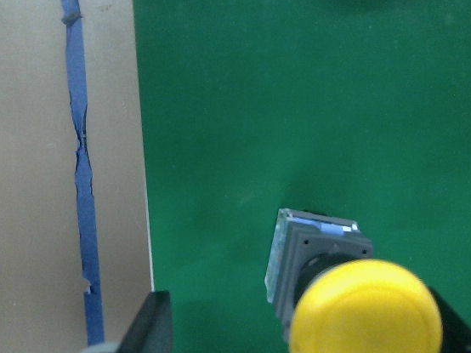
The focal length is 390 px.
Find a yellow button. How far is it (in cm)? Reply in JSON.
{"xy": [368, 310], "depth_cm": 10.3}
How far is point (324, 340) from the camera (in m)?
0.104
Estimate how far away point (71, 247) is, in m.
0.227
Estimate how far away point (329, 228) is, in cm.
15.2
